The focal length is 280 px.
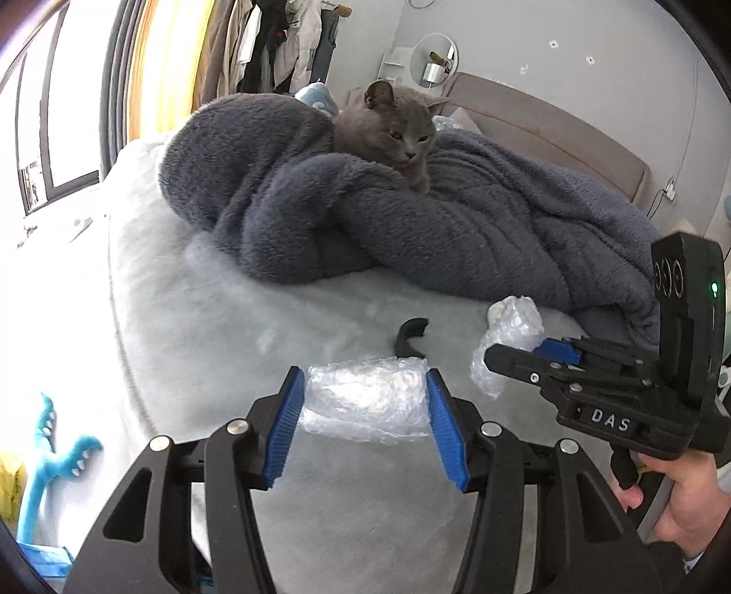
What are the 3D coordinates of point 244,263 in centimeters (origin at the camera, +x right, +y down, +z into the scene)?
(-11.1, -3.6, 24.6)

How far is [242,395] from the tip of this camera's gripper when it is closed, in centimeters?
8.9

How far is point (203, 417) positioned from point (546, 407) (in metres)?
0.280

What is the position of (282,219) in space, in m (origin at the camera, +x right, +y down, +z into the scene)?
(-0.065, -0.067, 0.213)

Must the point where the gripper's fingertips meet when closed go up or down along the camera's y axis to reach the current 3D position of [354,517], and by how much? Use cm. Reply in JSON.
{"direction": "down", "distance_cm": 8.2}

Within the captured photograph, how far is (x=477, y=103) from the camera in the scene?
148.2 cm

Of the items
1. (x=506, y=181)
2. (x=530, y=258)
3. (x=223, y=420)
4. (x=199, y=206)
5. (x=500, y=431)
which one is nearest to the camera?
(x=500, y=431)

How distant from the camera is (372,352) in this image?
22.4cm

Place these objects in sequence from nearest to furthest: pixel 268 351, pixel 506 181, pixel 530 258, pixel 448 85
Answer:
1. pixel 268 351
2. pixel 530 258
3. pixel 506 181
4. pixel 448 85

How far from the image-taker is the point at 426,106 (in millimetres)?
253

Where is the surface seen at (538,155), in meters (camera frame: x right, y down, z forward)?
(1.092, -0.919, 1.319)

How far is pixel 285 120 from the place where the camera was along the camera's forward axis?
231 mm

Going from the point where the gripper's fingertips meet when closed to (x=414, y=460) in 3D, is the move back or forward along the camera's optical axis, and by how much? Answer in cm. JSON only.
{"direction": "forward", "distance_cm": 2.3}

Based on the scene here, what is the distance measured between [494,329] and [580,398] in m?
0.082

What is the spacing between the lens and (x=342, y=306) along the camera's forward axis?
0.264 meters

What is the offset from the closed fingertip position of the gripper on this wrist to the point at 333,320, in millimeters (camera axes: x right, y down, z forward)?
(-26, -19, 112)

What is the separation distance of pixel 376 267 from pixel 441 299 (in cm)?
8.6

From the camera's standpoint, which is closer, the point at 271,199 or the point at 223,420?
the point at 223,420

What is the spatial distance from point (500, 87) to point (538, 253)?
6.438 feet

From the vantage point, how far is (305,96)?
46.8 centimetres

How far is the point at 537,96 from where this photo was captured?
1.278 m

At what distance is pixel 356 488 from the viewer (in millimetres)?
134

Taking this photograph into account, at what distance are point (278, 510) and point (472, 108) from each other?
217.7 cm

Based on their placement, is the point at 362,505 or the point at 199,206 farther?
the point at 199,206

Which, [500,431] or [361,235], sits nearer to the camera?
[500,431]

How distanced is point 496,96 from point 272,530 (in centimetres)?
226.4

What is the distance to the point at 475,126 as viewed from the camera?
1.400 metres
